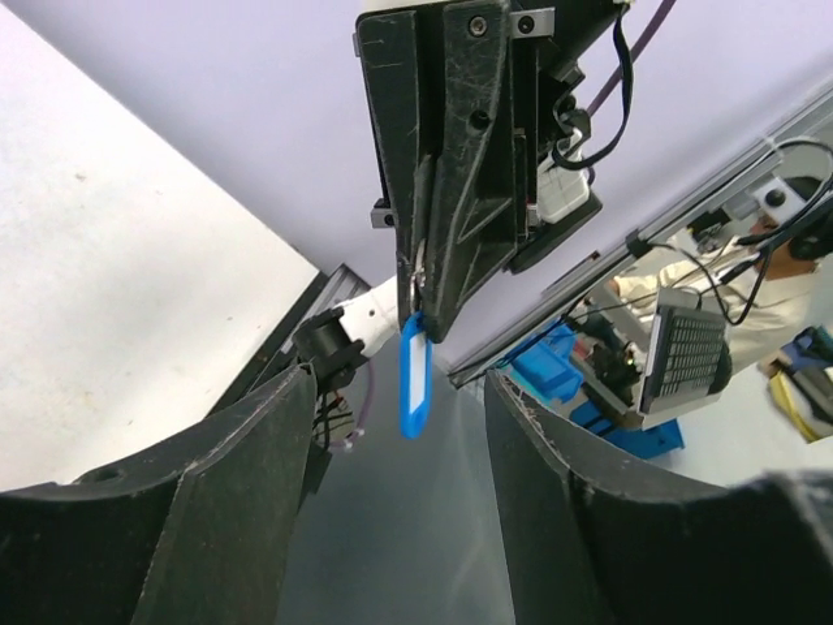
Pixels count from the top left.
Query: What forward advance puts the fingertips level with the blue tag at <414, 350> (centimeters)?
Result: Close to 2.1 cm.
